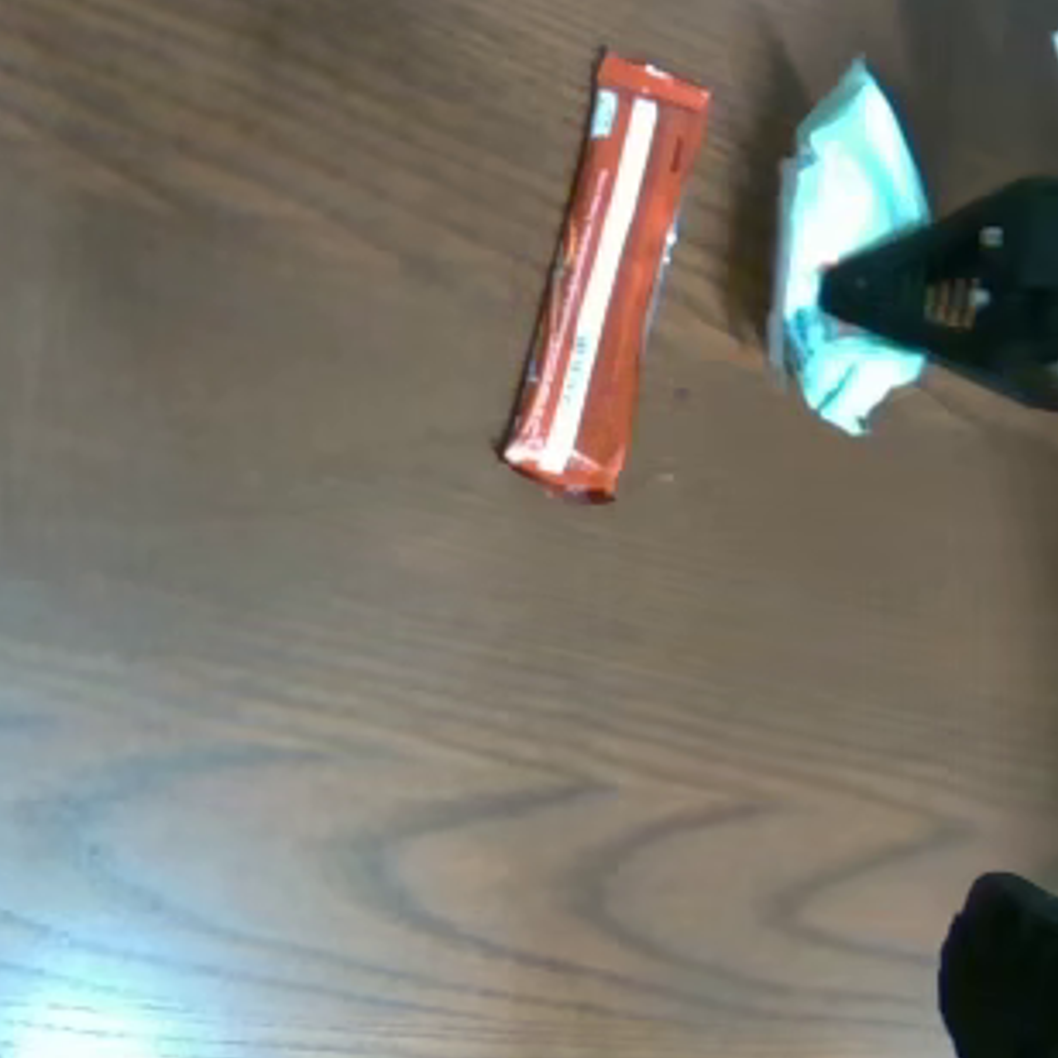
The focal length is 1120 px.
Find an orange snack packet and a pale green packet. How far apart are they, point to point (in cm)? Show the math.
Orange snack packet: at (571, 434), depth: about 44.2 cm
Pale green packet: at (853, 190), depth: about 42.4 cm
Gap in the image plane: about 14.0 cm
Depth gap = 44.2 - 42.4 = 1.8 cm
Distance = sqrt(gap in the image plane^2 + depth gap^2) = sqrt(14.0^2 + 1.8^2) = 14.1 cm
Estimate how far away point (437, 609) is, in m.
0.431
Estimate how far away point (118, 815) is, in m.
0.394
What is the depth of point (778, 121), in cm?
47.7
